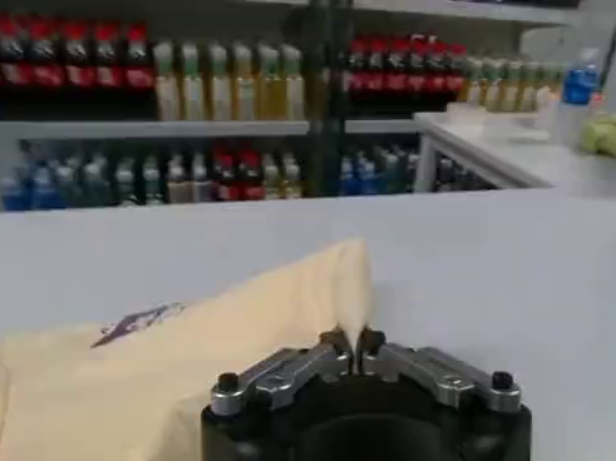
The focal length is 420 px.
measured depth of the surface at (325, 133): 1214 millimeters
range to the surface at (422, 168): 1221 millimeters
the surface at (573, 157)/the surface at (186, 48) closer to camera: the surface at (573, 157)
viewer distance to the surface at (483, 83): 1372 millimeters
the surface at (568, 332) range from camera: 344 millimeters
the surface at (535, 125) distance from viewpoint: 1098 millimeters
